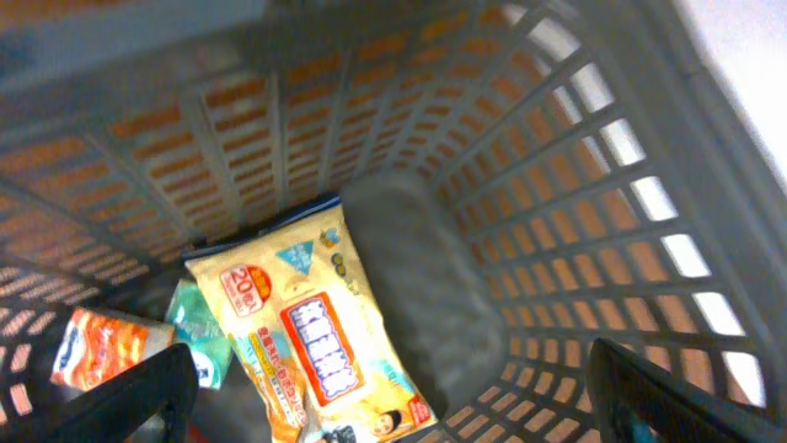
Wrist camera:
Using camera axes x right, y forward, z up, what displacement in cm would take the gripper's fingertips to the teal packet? (-14.8, 20.4, -4.8)
